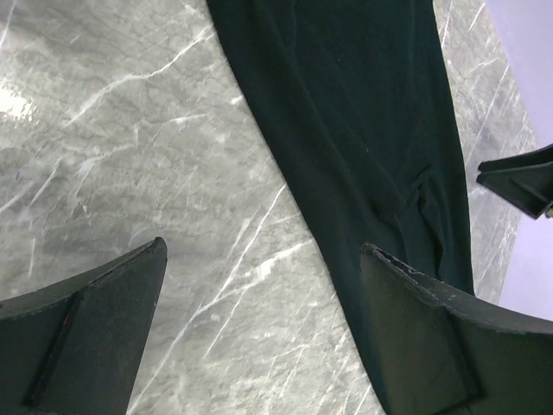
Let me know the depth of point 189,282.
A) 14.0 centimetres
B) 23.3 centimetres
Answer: B)
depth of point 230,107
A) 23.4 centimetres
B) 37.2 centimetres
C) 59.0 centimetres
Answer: A)
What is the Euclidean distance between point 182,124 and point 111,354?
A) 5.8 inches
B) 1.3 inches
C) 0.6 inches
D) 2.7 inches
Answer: A)
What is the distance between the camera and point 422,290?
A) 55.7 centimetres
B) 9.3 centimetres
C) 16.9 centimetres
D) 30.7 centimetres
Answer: B)
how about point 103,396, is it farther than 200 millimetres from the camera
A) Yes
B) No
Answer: B)
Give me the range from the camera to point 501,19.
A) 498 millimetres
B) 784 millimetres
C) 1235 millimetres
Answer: A)
